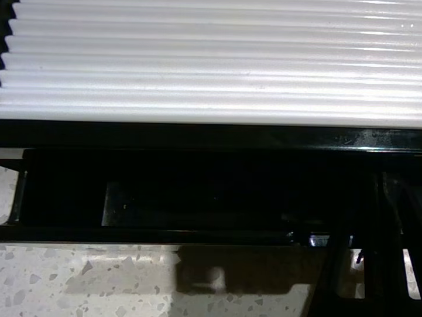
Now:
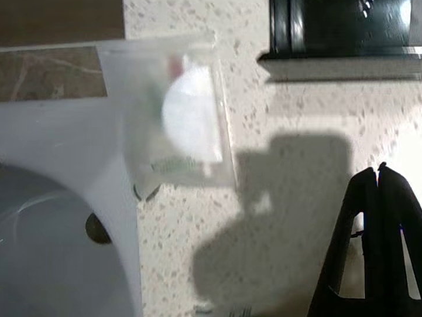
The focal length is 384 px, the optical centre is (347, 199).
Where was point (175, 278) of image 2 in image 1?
out of view
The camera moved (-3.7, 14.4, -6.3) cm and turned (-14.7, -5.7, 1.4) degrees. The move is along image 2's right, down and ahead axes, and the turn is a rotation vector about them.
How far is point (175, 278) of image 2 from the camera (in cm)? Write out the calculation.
Same point in image 1: out of view, so can't triangulate
Estimated depth ≈ 24.9 cm
